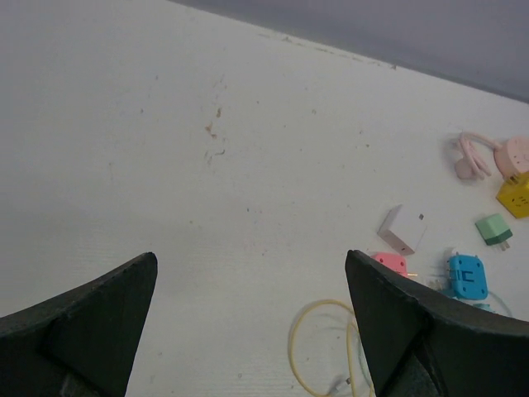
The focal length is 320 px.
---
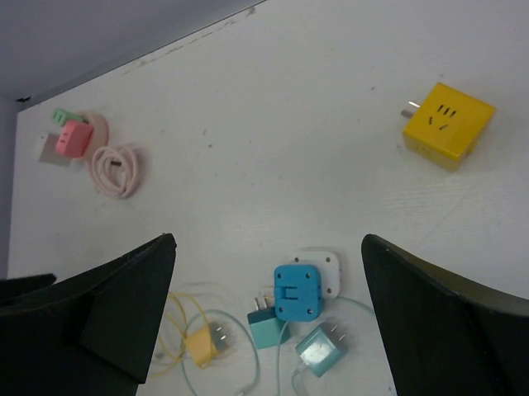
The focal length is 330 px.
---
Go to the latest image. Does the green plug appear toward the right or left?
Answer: Left.
